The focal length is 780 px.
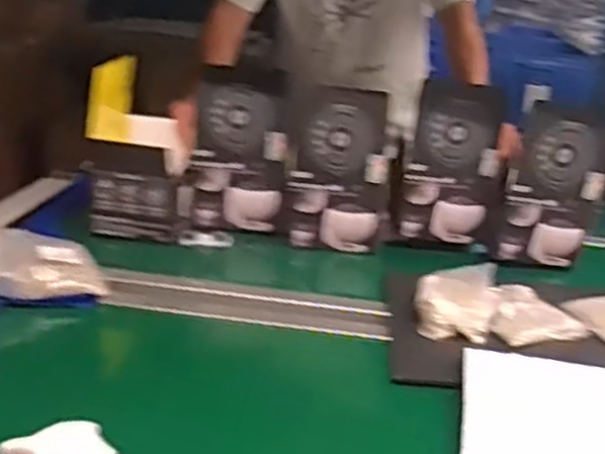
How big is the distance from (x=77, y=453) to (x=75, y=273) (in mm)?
524

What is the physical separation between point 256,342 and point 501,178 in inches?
20.92

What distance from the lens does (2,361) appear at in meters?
1.335

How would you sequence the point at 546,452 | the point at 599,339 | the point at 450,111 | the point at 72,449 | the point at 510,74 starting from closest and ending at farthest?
the point at 72,449, the point at 546,452, the point at 599,339, the point at 450,111, the point at 510,74

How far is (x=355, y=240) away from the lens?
1395 millimetres

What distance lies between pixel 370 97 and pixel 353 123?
5.4cm

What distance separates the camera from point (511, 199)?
1.346 metres

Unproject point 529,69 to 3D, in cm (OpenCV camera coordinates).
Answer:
(83.1, -57.9, 279.5)

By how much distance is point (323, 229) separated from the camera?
1.389 metres

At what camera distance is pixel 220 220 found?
1.438 m

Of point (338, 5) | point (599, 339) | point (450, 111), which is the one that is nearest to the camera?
point (599, 339)

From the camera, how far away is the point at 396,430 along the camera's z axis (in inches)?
53.02

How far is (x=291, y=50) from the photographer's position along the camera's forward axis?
68.58 inches

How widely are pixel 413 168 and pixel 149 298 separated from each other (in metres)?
0.510

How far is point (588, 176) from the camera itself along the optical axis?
1.331 m

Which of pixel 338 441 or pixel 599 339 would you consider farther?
pixel 338 441

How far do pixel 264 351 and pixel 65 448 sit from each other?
2.492ft

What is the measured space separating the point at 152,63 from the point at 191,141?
1.471m

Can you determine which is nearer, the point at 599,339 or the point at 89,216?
the point at 599,339

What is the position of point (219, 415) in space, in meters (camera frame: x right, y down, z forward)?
(-0.150, 0.343, 1.428)

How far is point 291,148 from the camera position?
1.387 meters

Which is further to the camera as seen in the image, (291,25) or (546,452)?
(291,25)

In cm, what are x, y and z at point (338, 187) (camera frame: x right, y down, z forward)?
(6.4, -6.9, 136.6)
